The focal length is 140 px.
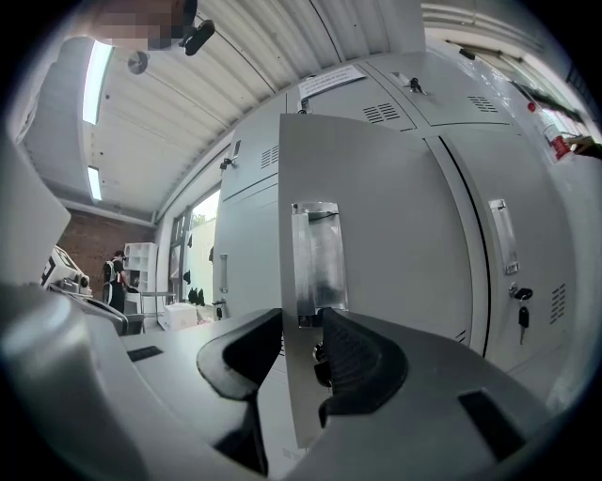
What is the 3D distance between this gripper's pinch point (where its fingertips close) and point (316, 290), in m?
0.023

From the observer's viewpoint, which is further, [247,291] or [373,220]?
[247,291]

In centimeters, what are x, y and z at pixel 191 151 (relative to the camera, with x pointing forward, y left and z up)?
(156.2, 160.3, 129.2)

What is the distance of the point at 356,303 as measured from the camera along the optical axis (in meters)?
0.111

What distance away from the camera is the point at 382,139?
0.142 meters

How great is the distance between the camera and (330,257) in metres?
0.116

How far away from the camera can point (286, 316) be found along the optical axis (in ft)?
0.333

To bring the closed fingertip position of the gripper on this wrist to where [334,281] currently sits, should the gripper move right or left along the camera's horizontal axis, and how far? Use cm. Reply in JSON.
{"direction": "right", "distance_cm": 3.4}

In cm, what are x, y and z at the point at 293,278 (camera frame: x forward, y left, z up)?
(11.0, 0.7, -3.0)

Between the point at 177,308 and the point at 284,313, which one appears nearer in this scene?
the point at 284,313

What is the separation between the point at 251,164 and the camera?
1.274 feet

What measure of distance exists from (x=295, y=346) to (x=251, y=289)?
0.233m

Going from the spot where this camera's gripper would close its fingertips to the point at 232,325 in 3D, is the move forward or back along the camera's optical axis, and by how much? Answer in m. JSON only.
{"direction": "back", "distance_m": 0.037}

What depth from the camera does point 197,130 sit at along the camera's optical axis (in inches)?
50.23

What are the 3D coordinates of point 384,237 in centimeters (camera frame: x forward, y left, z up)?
(12.2, -7.7, 0.3)

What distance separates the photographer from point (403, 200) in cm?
12.9

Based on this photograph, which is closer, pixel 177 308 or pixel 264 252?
pixel 264 252

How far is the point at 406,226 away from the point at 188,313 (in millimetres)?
1782

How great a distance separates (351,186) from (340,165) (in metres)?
0.025

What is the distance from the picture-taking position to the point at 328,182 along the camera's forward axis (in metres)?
0.127

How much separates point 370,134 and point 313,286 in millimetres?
185

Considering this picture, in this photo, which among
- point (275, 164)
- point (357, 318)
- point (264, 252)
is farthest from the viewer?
point (275, 164)

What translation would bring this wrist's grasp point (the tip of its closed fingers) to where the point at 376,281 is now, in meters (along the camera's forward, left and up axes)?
(0.009, -0.074, 0.016)

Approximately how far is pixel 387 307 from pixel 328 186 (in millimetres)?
126

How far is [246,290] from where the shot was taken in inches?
12.17

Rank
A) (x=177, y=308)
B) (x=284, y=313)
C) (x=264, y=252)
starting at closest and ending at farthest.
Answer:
(x=284, y=313), (x=264, y=252), (x=177, y=308)

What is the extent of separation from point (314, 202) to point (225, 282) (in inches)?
13.82
